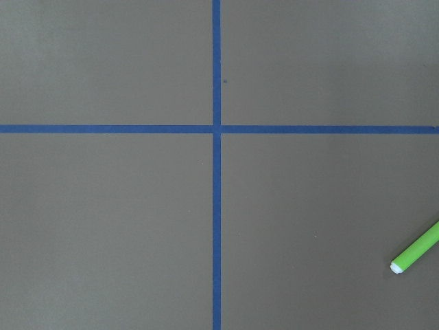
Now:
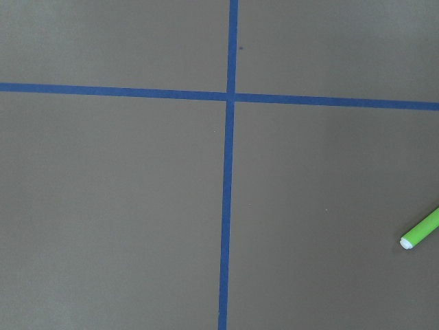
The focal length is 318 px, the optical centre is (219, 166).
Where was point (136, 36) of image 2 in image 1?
[123, 74]
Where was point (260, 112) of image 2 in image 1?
[246, 143]
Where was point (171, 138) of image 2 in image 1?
[160, 172]
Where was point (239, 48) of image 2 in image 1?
[223, 81]
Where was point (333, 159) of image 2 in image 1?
[320, 186]
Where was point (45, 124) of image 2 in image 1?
[38, 163]
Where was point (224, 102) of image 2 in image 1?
[210, 135]
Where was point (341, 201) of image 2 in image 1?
[330, 228]
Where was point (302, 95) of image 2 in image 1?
[287, 125]
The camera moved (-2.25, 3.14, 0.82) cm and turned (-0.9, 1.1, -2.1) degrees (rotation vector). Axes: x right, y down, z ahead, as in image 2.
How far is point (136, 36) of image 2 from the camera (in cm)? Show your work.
Match in image 1: (123, 74)
Lens distortion: small
Without the rotation = (123, 74) rotated by (0.9, -1.1, 2.1) degrees = (119, 64)
Disparity in y = 64 - 36 = 28 px
Pixels from centre = 64 - 166 = -102 px
Depth = (focal length × move down - pixels from centre × move ahead) / disparity = (318 × 3.14 - (-102) × 0.82) / 28 = (998.52 - (-83.64)) / 28 = 1082.16 / 28 = 38.6 cm
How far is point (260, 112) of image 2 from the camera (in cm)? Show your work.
Match in image 1: (246, 143)
Lens distortion: small
Without the rotation = (246, 143) rotated by (0.9, -1.1, 2.1) degrees = (241, 139)
Disparity in y = 139 - 112 = 27 px
Pixels from centre = 139 - 166 = -27 px
Depth = (focal length × move down - pixels from centre × move ahead) / disparity = (318 × 3.14 - (-27) × 0.82) / 27 = (998.52 - (-22.14)) / 27 = 1020.66 / 27 = 37.8 cm
